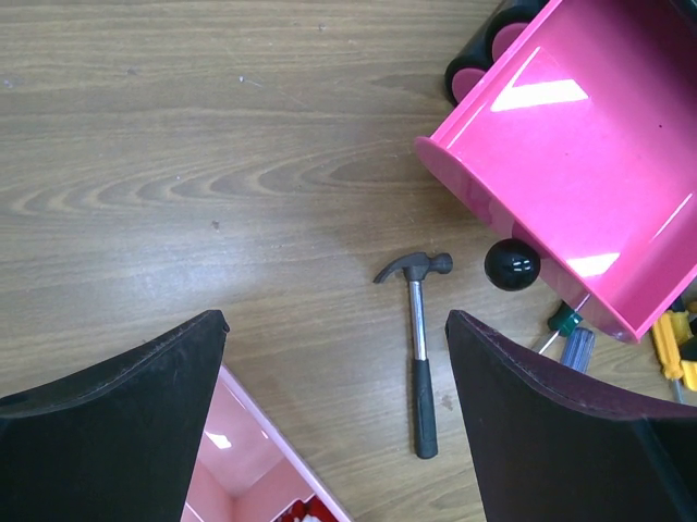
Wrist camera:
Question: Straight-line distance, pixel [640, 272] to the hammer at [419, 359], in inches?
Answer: about 6.5 inches

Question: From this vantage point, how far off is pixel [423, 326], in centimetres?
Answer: about 34.7 centimetres

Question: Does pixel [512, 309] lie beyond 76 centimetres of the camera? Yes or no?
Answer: no

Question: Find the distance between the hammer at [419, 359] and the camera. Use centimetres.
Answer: about 34.5 centimetres

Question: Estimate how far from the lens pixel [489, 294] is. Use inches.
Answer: about 14.8 inches

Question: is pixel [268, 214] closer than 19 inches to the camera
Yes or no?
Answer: yes

